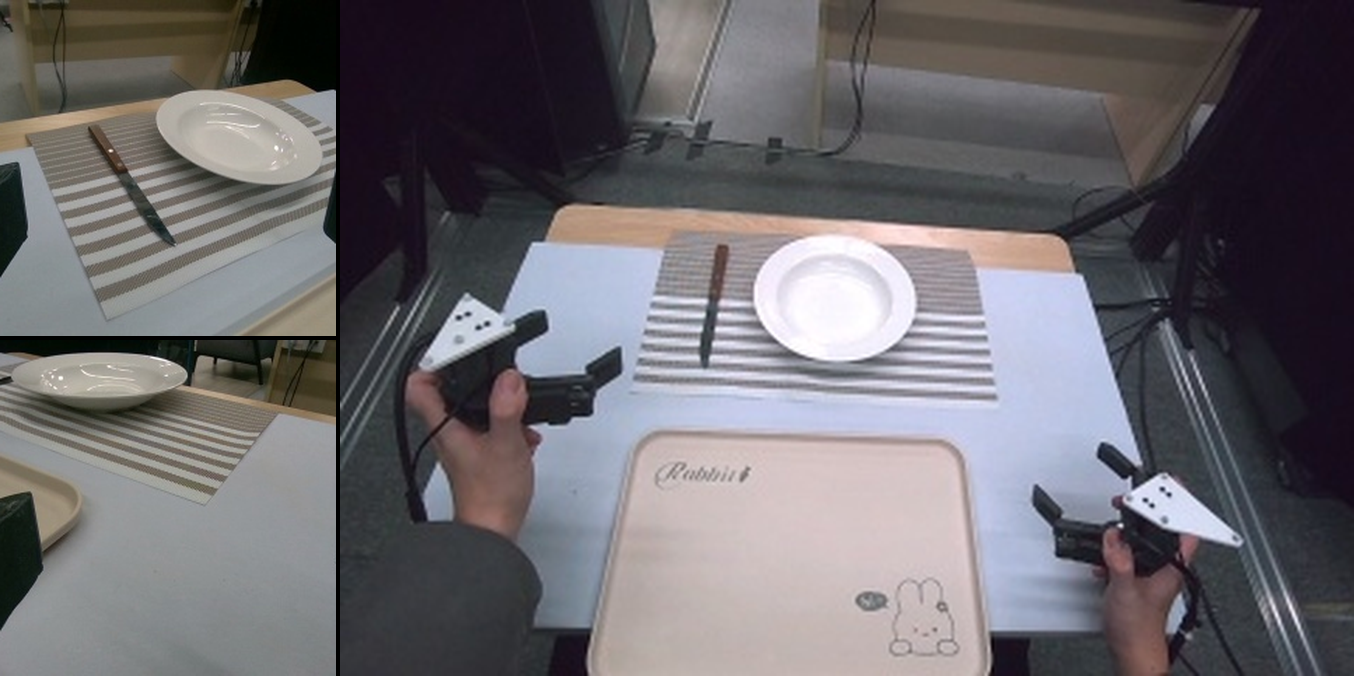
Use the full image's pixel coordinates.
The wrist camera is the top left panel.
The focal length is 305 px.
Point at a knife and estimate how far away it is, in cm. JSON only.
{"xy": [129, 183], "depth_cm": 34.0}
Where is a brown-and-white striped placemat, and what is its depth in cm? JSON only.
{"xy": [182, 231], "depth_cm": 30.0}
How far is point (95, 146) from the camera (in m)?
0.394
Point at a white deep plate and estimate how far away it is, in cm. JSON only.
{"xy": [238, 133], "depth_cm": 44.2}
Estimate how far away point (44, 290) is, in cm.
23.9
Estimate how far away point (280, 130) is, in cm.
42.7
